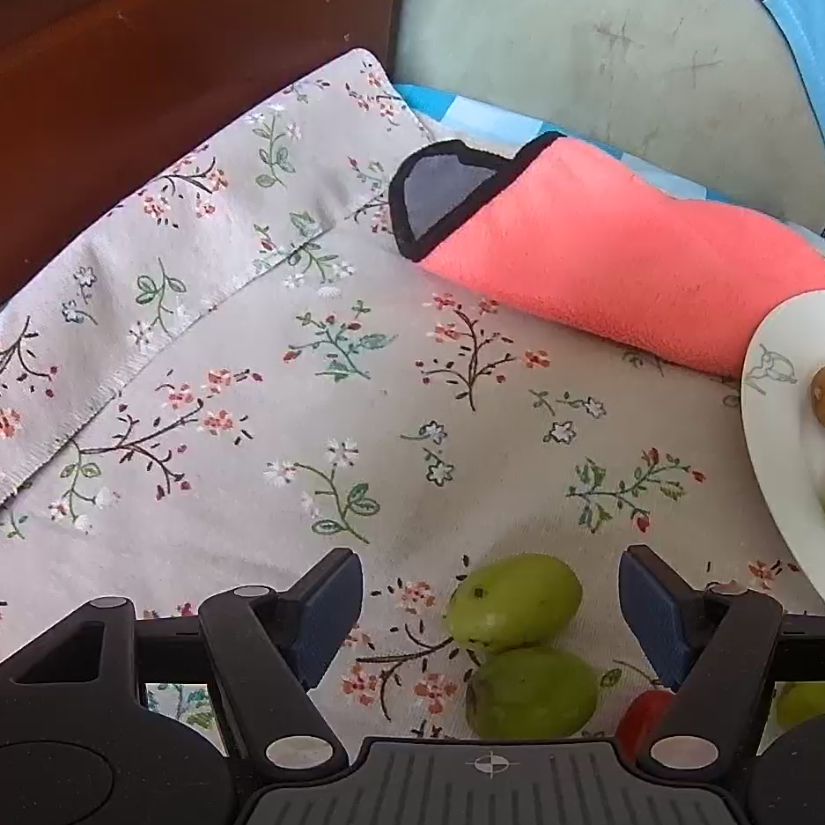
> How long is the green fruit at column 515, row 602 from one end to the other, in centimetres?
Around 4 centimeters long.
> Tell me the distance between the white plate at column 818, row 328 and the green fruit at column 515, row 602. Answer in centimetres.
Just about 20 centimeters.
> So how far is the pink towel at column 559, row 232 from the flowered cloth at column 226, row 387, in centimetres?
Estimated: 15 centimeters.
> Depth-wise, which is further back, the flowered cloth or the white plate?
I think the white plate.
